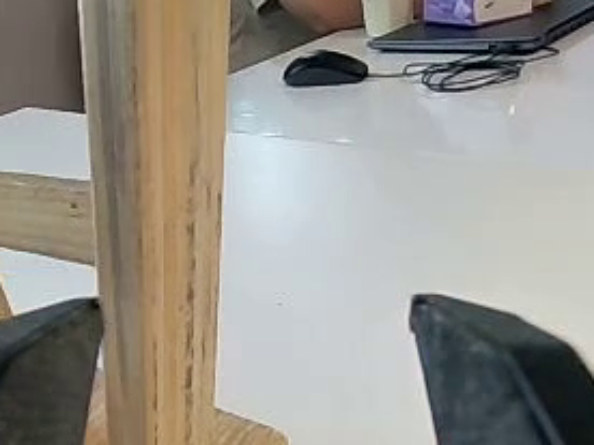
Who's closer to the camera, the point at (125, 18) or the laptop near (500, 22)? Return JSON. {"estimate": "point at (125, 18)"}
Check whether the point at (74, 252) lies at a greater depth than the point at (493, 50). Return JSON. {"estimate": false}
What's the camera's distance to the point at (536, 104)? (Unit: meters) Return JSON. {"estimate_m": 0.637}
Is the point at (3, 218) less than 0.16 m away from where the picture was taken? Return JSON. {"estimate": false}
